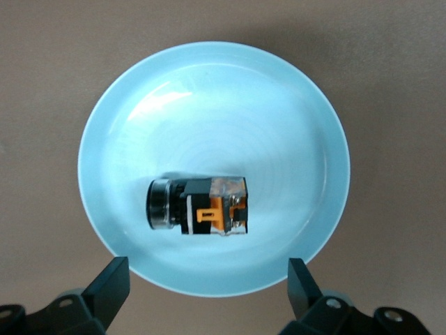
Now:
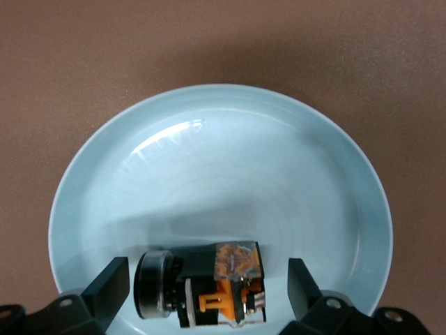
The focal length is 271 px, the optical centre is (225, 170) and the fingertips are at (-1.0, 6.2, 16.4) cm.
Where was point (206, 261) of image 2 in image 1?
[204, 184]
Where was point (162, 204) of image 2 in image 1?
[169, 142]
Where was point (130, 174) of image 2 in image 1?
[145, 116]
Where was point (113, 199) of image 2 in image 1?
[130, 136]
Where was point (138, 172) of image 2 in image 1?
[151, 114]
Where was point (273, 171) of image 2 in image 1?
[261, 120]
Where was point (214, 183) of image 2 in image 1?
[212, 127]
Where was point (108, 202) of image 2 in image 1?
[125, 138]
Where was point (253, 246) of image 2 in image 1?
[241, 179]
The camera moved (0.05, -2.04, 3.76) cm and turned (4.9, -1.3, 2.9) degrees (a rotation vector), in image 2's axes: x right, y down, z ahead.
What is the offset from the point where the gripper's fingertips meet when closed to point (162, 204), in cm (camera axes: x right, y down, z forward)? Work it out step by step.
Match in image 1: (169, 142)
Lens distortion: small
Corrected for the turn = (169, 142) rotated by (-4.9, 1.3, -2.9) degrees = (175, 168)
Shift in y = 168 - 204 = -36 px
Pixels from centre = 168 - 170 = -2 px
Depth = (focal length × move down - pixels from centre × move ahead) / shift = (271 × (-2.04) - (-2) × 3.76) / (-36) = (-552.84 - (-7.52)) / (-36) = -545.32 / (-36) = 15.1 cm
Right of the camera = (x - centre x) × depth / focal length = (162 - 225) × 15.1 / 271 = -3.5 cm
Down from the camera = (y - centre y) × depth / focal length = (204 - 170) × 15.1 / 271 = 1.9 cm
Offset = (right, down, depth) - fingertips = (-3.5, 1.9, 15.1) - (-1.0, 6.2, 16.4) = (-2.5, -4.3, -1.3) cm
Between the fingers? no
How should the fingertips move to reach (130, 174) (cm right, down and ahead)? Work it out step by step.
Match in image 1: (145, 116)
Lens distortion: small
Corrected for the turn = (145, 116) rotated by (-4.9, 1.3, -2.9) degrees = (151, 144)
Shift in y = 144 - 174 = -30 px
Pixels from centre = 144 - 170 = -26 px
Depth = (focal length × move down - pixels from centre × move ahead) / shift = (271 × (-2.04) - (-26) × 3.76) / (-30) = (-552.84 - (-97.76)) / (-30) = -455.08 / (-30) = 15.2 cm
Right of the camera = (x - centre x) × depth / focal length = (130 - 225) × 15.2 / 271 = -5.3 cm
Down from the camera = (y - centre y) × depth / focal length = (174 - 170) × 15.2 / 271 = 0.2 cm
Offset = (right, down, depth) - fingertips = (-5.3, 0.2, 15.2) - (-1.0, 6.2, 16.4) = (-4.3, -6.0, -1.2) cm
Between the fingers? no
